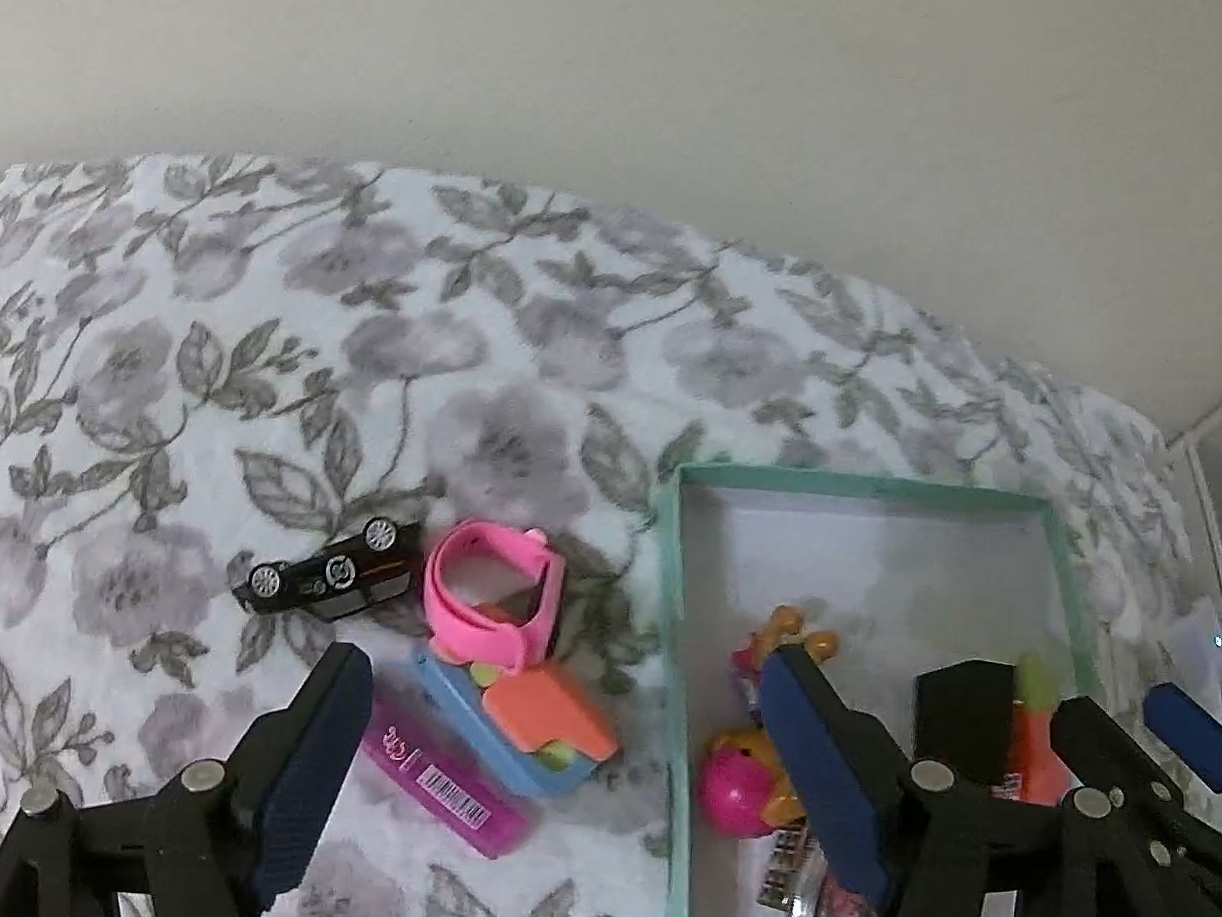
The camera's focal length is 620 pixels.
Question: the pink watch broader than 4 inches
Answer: no

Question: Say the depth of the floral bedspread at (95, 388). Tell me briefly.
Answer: The floral bedspread sits 9.7 inches from the camera.

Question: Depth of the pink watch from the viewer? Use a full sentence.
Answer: The distance from the camera to the pink watch is 7.4 inches.

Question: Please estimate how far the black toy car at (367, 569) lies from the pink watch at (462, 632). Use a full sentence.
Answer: From the black toy car at (367, 569) to the pink watch at (462, 632) it is 1.6 inches.

